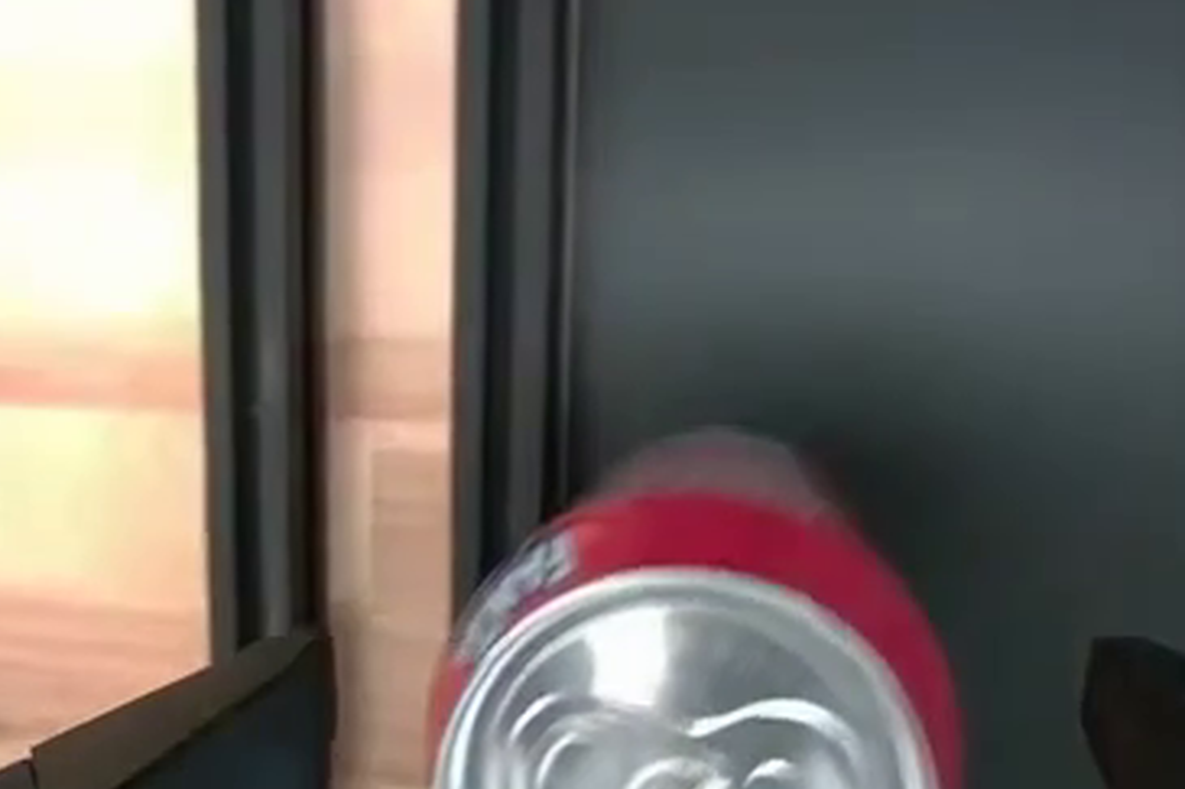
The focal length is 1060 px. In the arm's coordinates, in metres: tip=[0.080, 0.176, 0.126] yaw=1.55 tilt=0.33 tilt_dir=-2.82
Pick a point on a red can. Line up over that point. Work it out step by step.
Red can: pixel (702, 735)
Going straight down, the gripper lands at: (711, 683)
Gap right in the picture ≈ -0.001 m
Gap up in the picture ≈ -0.006 m
Picture right, in the arm's axes = (cos(yaw), sin(yaw)) = (cos(1.55), sin(1.55)) = (0.021, 1.000)
Picture up, in the arm's axes = (-sin(yaw), cos(yaw)) = (-1.000, 0.021)
Move = gap right × picture right + gap up × picture up = -0.001 × (0.021, 1.000) + (-0.006) × (-1.000, 0.021) = (0.006, -0.001) m
Goal = tip + move = (0.080, 0.176) + (0.006, -0.001) = (0.086, 0.175) m
Distance to move = √(0.006² + (-0.001)²) = 0.006 m
Already lined up (within 0.02 m)? 0.006 < 0.02, so yes
